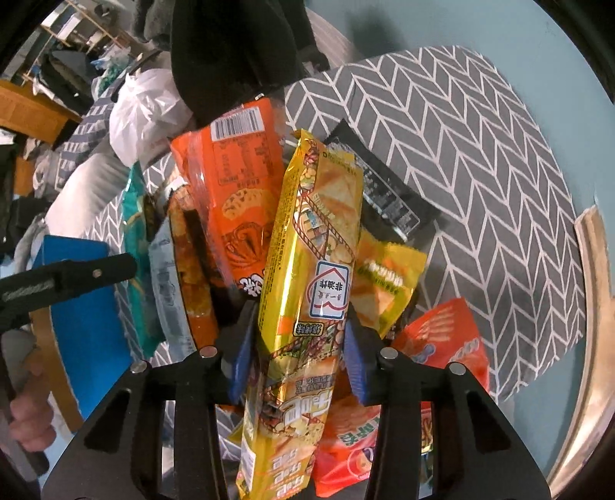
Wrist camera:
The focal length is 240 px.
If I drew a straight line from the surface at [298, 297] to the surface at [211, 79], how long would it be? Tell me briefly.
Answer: About 347 millimetres.
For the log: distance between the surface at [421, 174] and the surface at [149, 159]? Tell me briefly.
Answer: Straight line: 569 millimetres.
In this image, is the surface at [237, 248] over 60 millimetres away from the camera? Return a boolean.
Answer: true
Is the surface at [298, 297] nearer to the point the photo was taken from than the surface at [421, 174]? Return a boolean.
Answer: true
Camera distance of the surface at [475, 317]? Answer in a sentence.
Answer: It's about 155 millimetres away.
